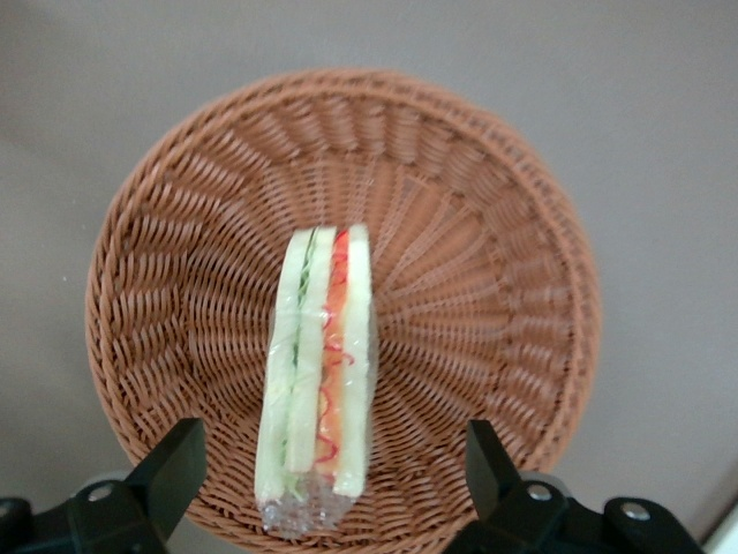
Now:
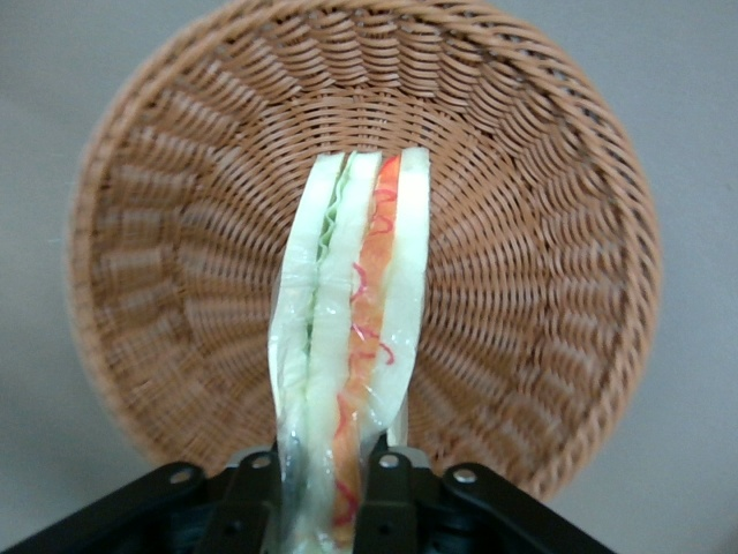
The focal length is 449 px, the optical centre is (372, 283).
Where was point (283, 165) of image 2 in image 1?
[282, 217]
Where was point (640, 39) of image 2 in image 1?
[581, 119]
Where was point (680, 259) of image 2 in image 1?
[621, 299]
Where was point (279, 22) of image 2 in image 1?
[286, 104]
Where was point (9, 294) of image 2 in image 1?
[21, 327]
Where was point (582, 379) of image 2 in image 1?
[540, 402]
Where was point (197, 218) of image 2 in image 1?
[203, 261]
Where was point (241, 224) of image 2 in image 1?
[243, 267]
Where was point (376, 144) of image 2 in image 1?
[364, 200]
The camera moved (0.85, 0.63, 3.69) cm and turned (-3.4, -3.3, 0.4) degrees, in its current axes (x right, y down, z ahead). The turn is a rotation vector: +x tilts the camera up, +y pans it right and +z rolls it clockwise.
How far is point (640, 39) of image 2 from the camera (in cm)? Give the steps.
In image 1: (581, 119)
Lens distortion: small
Corrected for the turn = (581, 119) rotated by (3.4, 3.3, -0.4) degrees = (618, 81)
Disparity in y = 81 - 39 = 42 px
Pixels from centre = 81 - 283 = -202 px
Depth = (focal length · move down - pixels from centre · move ahead) / disparity = (449 · 0.63 - (-202) · 3.69) / 42 = (282.87 - (-745.38)) / 42 = 1028.25 / 42 = 24.5 cm
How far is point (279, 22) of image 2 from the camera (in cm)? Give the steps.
In image 1: (286, 104)
Lens distortion: small
Corrected for the turn = (286, 104) rotated by (3.4, 3.3, -0.4) degrees = (309, 75)
Disparity in y = 75 - 22 = 53 px
Pixels from centre = 75 - 283 = -208 px
Depth = (focal length · move down - pixels from centre · move ahead) / disparity = (449 · 0.63 - (-208) · 3.69) / 53 = (282.87 - (-767.52)) / 53 = 1050.39 / 53 = 19.8 cm
